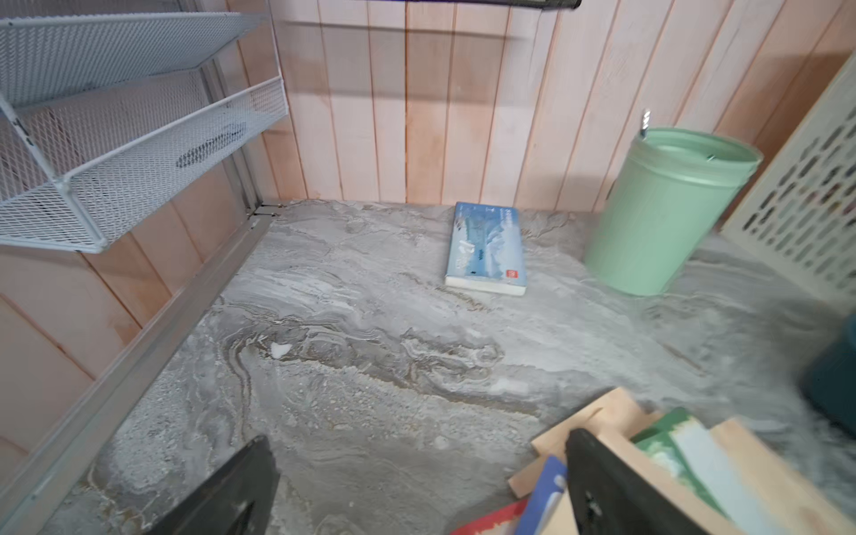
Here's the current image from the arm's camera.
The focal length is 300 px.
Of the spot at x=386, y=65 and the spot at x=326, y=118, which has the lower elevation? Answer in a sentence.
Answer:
The spot at x=326, y=118 is lower.
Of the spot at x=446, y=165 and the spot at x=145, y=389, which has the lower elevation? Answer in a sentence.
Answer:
It's the spot at x=145, y=389.
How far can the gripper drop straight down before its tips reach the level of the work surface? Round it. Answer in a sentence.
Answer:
I'd estimate 6 inches.
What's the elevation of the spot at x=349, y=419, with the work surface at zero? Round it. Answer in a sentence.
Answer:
Its height is 0 inches.
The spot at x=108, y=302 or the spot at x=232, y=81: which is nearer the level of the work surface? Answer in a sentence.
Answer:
It's the spot at x=108, y=302.
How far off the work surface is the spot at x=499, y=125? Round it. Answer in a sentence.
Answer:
It's 5 inches up.
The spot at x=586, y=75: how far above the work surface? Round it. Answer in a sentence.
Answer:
Its height is 7 inches.
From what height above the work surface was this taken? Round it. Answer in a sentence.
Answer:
The camera is at 10 inches.
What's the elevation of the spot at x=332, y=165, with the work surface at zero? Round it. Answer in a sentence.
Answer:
It's 2 inches up.
